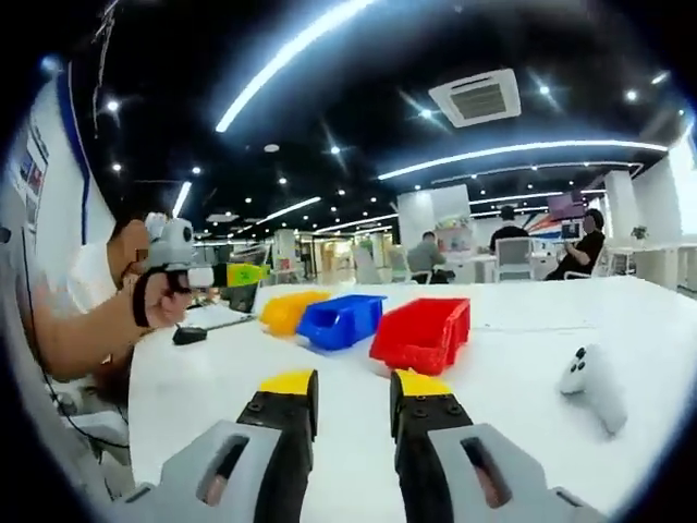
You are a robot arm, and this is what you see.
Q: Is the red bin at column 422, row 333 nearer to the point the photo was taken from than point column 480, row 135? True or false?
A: true
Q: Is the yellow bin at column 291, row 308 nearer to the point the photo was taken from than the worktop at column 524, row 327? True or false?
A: false
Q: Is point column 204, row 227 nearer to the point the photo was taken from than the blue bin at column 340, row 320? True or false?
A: false
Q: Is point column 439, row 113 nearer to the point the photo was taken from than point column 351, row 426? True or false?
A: false
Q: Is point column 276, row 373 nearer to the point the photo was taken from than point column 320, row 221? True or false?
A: true
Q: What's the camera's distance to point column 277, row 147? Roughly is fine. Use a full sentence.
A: The range from the camera to point column 277, row 147 is 3033 millimetres.
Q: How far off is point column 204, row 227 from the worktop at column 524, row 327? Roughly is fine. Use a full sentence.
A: From the worktop at column 524, row 327 to point column 204, row 227 it is 6296 millimetres.
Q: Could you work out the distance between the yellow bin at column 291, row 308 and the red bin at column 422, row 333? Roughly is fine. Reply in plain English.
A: Straight-line distance, the yellow bin at column 291, row 308 to the red bin at column 422, row 333: 306 millimetres.
